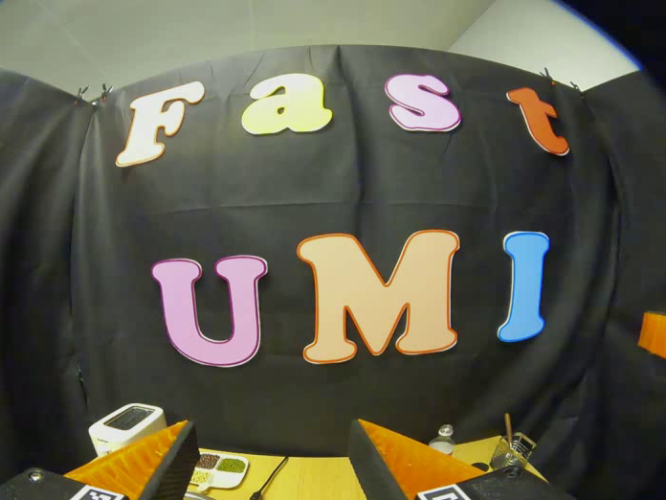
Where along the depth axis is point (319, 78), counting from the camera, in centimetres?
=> ~70.6 centimetres
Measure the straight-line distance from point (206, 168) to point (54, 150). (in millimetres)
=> ~600 millimetres
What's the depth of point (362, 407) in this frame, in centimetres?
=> ~60.9 centimetres
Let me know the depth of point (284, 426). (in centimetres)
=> ~60.7 centimetres
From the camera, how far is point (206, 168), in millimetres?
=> ~682 millimetres
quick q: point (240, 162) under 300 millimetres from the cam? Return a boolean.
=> false
